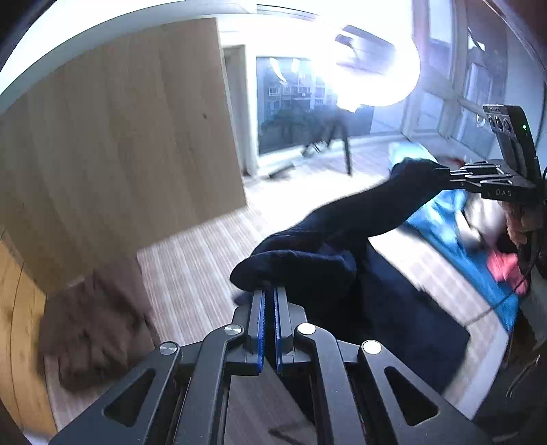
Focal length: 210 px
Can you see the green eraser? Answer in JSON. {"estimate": false}
Locate a pale striped tabletop with one point. Answer in JSON. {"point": [191, 267]}
Could you estimate how far the point at (274, 195) is from the camera in cm? Answer in JSON. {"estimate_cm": 43.6}
How much distance separates the camera from the point at (170, 162) in cm? Answer in JSON. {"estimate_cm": 29.6}
